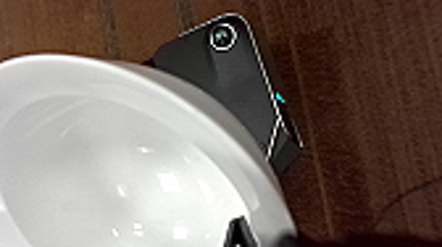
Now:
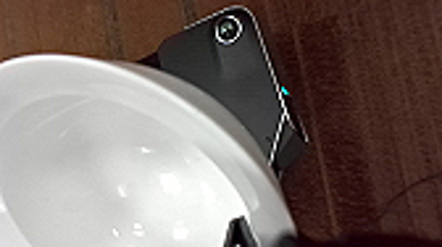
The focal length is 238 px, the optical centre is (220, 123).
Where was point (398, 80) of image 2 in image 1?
[393, 90]
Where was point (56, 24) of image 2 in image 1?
[54, 32]
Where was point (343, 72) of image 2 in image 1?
[340, 82]
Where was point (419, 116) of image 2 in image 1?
[414, 127]
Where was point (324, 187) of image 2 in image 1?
[322, 196]
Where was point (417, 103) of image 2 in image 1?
[412, 114]
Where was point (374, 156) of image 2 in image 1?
[370, 165]
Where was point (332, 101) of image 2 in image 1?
[329, 111]
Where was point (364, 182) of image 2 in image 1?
[360, 191]
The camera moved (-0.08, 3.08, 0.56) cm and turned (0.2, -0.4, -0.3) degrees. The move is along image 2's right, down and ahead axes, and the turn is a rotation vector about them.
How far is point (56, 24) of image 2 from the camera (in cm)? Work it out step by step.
Match in image 1: (54, 32)
Lens distortion: small
Corrected for the turn = (54, 32) rotated by (-0.2, 0.4, 0.3) degrees = (57, 33)
Shift in y = 33 - 24 = 9 px, too small to triangulate
Estimated depth ≈ 100.9 cm
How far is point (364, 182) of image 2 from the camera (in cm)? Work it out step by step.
Match in image 1: (360, 191)
Lens distortion: small
Corrected for the turn = (360, 191) rotated by (-0.2, 0.4, 0.3) degrees = (362, 193)
Shift in y = 193 - 182 = 11 px
Pixels from centre = 193 - 123 = 70 px
Depth = (focal length × move down - pixels from centre × move ahead) / shift = (238 × 3.08 - 70 × 0.56) / 11 = (733.04 - 39.2) / 11 = 693.84 / 11 = 63.1 cm
